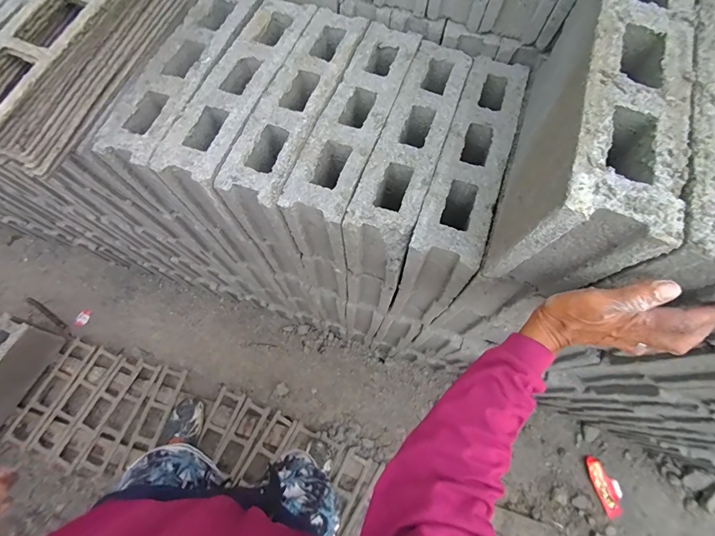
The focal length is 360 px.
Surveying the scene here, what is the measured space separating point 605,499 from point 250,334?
1445mm

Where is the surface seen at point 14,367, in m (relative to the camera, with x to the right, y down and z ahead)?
(-1.179, 0.341, 1.239)

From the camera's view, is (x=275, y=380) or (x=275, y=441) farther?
(x=275, y=380)

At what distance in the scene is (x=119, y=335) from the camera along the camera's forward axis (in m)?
1.45

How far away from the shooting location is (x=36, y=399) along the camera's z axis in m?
1.32

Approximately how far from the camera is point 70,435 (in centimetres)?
126.6

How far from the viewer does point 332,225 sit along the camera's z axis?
0.51 metres

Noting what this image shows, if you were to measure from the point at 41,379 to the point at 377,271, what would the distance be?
1.44 meters

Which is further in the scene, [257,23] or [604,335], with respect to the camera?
[257,23]

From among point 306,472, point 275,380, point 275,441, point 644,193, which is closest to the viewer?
point 644,193

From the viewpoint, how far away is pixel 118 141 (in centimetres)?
53.8

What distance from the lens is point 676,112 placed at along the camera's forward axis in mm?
332

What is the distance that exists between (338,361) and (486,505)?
112.2cm

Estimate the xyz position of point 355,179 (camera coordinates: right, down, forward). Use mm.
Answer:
(-4, -129, 523)

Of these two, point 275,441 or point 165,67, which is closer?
point 165,67

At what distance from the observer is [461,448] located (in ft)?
1.13

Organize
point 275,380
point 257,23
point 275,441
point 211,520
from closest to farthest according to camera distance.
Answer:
point 211,520 < point 257,23 < point 275,441 < point 275,380

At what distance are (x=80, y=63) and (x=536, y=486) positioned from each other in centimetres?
170.2

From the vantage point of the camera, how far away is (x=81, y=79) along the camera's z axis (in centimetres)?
50.4

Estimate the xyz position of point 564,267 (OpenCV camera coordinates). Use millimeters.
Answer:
(231, -1, 403)

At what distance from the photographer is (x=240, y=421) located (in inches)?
50.81

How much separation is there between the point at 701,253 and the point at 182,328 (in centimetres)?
156.7

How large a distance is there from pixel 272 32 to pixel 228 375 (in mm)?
1188
